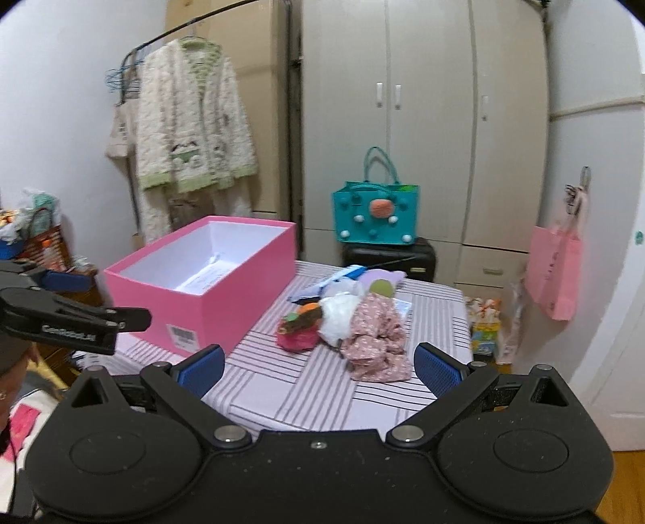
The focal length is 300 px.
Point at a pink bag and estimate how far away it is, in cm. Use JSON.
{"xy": [552, 282], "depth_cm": 74.8}
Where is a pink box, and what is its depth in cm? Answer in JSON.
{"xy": [216, 304], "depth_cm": 33.3}
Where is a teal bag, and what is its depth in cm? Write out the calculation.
Location: (370, 211)
Endpoints: (334, 192), (418, 197)
Span in pixels = √((418 - 334)² + (197 - 192)²) = 84 px
Actual span ≈ 28.9 cm
Depth = focal length · actual span / span in pixels = 300 · 28.9 / 84 = 103.2 cm
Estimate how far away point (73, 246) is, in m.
1.093
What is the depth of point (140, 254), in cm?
42.2
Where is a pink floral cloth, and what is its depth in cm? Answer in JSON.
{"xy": [375, 348], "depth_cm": 31.6}
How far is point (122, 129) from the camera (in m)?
1.099
